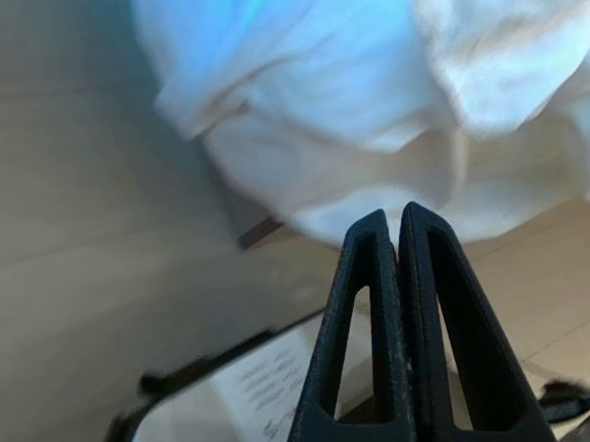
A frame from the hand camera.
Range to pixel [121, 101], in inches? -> 33.9
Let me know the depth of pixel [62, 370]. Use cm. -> 73.1
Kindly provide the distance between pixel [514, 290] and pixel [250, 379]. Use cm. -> 72.2
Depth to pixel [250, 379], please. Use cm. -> 56.4
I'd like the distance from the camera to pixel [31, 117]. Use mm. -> 799
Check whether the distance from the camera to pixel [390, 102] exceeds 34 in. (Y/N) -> N.
